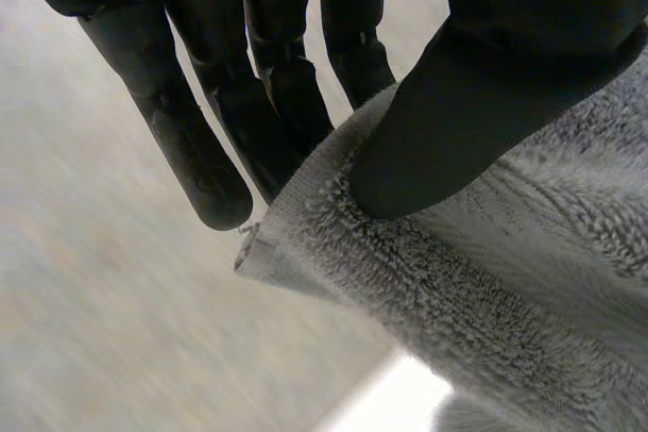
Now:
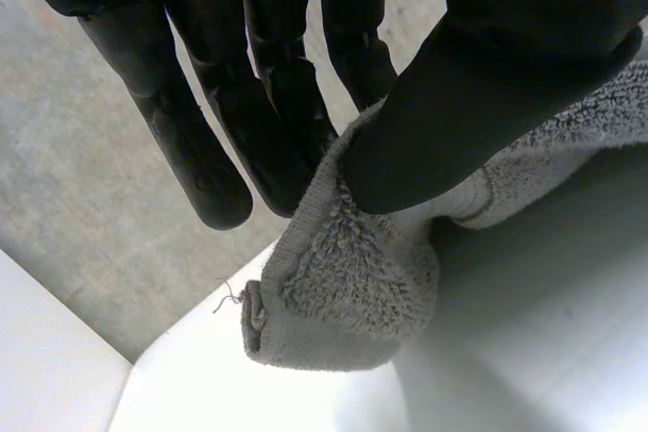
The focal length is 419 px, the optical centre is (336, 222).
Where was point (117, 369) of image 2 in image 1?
out of view
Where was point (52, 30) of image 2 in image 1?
[64, 266]
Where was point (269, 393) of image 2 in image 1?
out of view
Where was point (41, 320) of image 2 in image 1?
out of view
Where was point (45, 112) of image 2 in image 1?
[43, 349]
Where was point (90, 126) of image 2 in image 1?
[90, 359]
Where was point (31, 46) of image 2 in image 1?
[40, 284]
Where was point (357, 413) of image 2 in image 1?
out of view
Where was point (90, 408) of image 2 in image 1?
out of view
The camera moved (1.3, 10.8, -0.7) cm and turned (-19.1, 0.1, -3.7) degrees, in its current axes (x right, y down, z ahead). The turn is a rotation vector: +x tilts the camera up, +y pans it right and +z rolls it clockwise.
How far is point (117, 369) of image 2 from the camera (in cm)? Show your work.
Same point in image 1: out of view, so can't triangulate
Depth by eye ≈ 61.5 cm
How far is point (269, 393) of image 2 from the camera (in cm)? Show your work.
Same point in image 1: out of view, so can't triangulate
Depth by eye ≈ 33.8 cm
